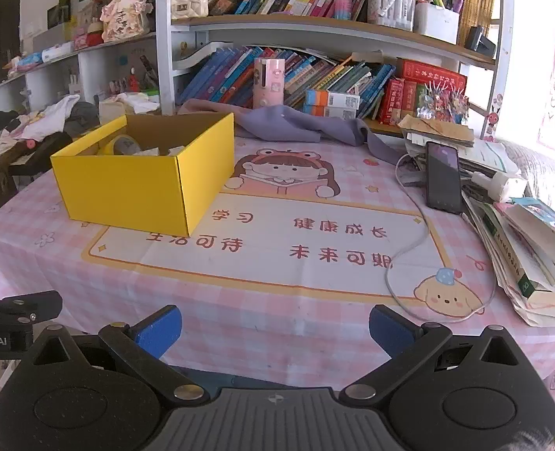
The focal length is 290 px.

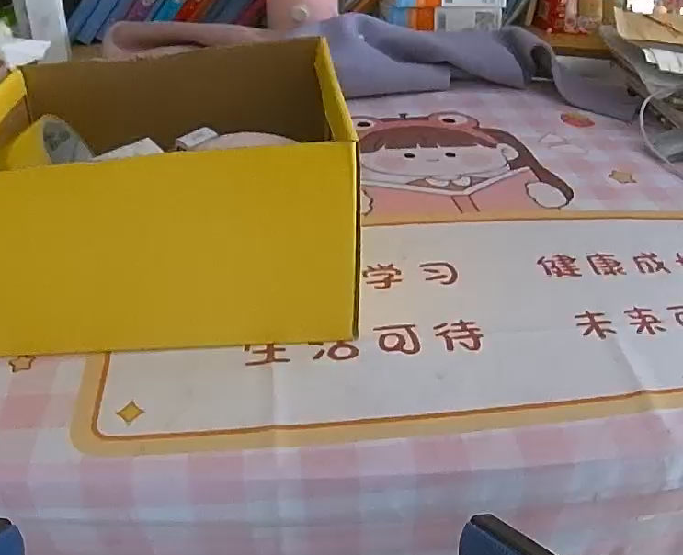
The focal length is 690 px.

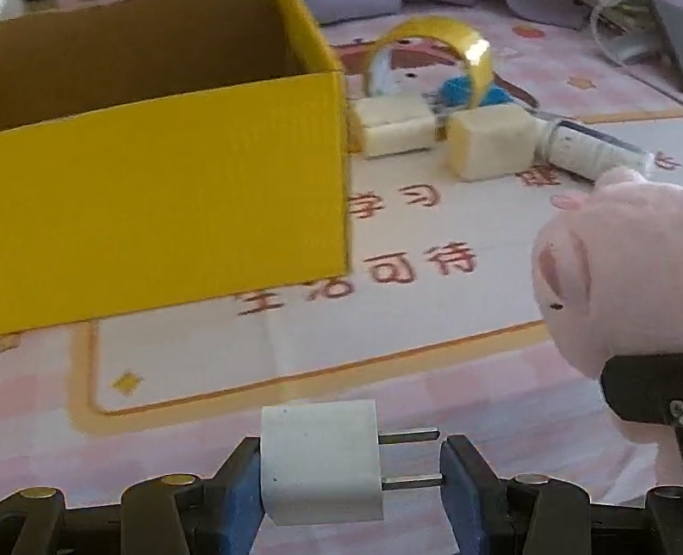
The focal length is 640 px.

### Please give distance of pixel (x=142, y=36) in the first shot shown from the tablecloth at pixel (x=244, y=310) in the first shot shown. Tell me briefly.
Roughly 34.3 inches in a straight line.

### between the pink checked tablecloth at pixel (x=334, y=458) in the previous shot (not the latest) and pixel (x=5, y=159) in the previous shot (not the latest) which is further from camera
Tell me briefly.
I'd go with pixel (x=5, y=159) in the previous shot (not the latest).

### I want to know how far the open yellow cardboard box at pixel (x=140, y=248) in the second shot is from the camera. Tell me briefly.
12.8 inches.

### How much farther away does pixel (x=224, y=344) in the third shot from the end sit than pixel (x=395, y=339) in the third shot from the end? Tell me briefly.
That's about 8.7 inches.

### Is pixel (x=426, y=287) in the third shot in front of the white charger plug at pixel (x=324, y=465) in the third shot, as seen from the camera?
No.

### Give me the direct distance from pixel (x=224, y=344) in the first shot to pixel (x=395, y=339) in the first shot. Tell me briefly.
The distance is about 10.4 inches.

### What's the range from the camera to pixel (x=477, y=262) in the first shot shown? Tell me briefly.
Depth: 14.0 inches.

